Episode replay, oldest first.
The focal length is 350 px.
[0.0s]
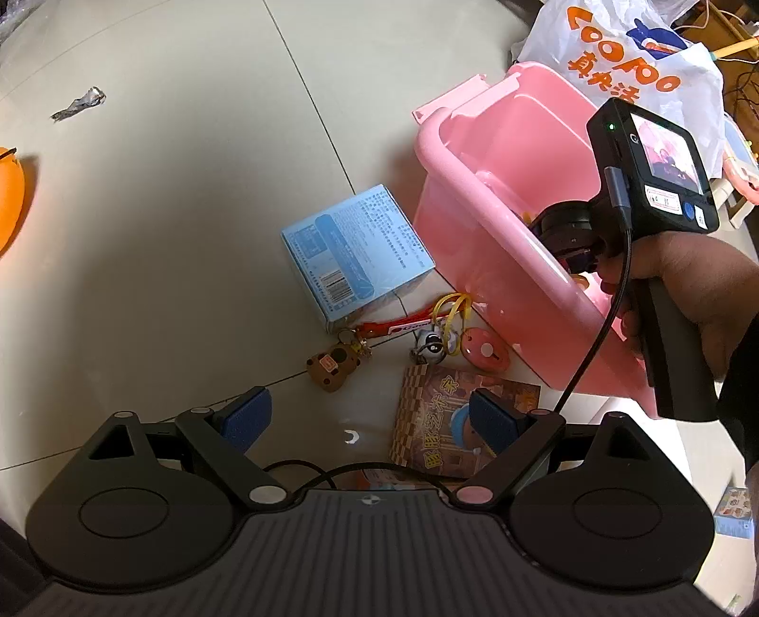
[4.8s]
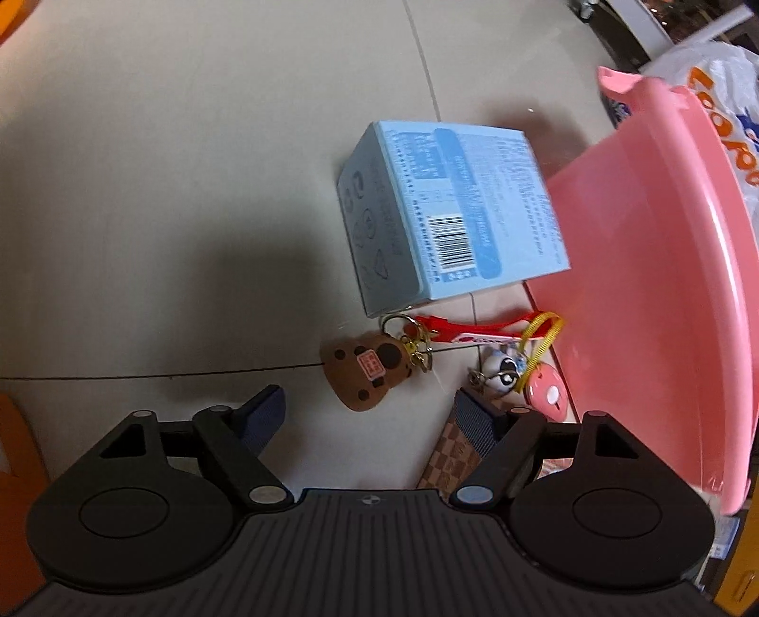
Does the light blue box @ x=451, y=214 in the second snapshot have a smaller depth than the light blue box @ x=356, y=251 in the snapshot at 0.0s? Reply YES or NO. YES.
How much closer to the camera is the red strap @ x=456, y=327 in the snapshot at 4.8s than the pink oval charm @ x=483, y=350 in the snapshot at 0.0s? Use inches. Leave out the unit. 4.8
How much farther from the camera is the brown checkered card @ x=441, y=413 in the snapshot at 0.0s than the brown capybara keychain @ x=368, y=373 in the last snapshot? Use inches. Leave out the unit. 3.4
